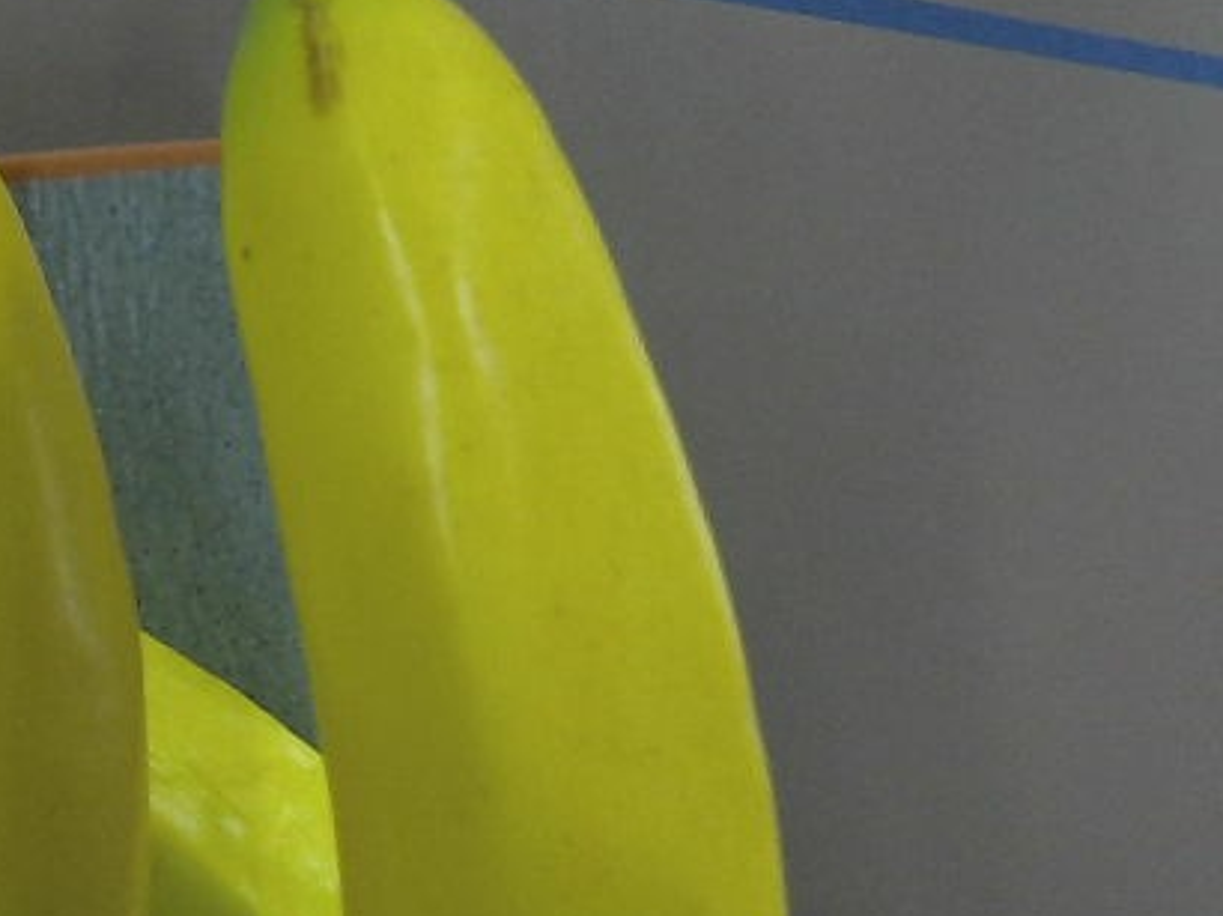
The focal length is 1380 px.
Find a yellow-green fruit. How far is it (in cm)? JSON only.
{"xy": [556, 813], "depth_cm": 13.0}
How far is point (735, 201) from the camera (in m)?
0.35
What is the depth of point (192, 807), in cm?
21.6
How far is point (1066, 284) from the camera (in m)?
0.39
